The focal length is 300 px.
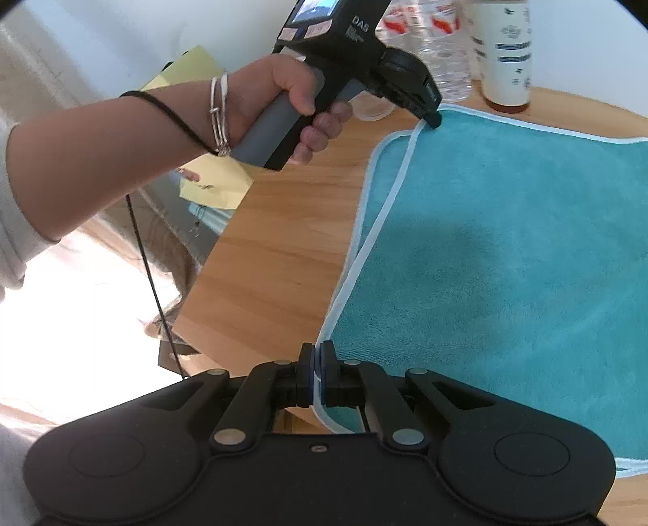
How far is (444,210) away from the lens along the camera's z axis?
0.863 feet

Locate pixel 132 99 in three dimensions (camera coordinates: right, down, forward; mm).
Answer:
(-137, -128, 151)

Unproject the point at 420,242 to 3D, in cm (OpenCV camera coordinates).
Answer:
(8.4, -3.5, 26.0)

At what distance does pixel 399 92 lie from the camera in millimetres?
239

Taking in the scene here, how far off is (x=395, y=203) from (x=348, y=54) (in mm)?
149

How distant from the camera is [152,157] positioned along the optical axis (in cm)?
17.9

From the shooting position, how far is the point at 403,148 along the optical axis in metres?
0.303

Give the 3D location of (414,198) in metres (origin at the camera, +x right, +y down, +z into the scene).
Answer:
(0.086, -0.081, 0.278)

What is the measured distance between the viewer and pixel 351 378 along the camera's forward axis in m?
0.097

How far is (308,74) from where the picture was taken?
0.626 ft

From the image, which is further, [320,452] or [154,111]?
[154,111]

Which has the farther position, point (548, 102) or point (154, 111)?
point (548, 102)

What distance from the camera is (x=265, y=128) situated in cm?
21.3

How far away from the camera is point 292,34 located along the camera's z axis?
0.182m

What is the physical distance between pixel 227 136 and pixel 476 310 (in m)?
0.242

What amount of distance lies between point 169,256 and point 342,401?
0.790 m

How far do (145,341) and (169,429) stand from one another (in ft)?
3.049

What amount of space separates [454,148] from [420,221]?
0.332 ft

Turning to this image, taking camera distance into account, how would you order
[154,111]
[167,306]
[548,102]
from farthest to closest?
1. [167,306]
2. [548,102]
3. [154,111]

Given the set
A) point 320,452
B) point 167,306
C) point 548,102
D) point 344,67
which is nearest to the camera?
point 320,452

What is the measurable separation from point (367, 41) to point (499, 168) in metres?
0.180

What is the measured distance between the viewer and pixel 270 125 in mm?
213

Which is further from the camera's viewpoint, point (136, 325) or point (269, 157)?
point (136, 325)
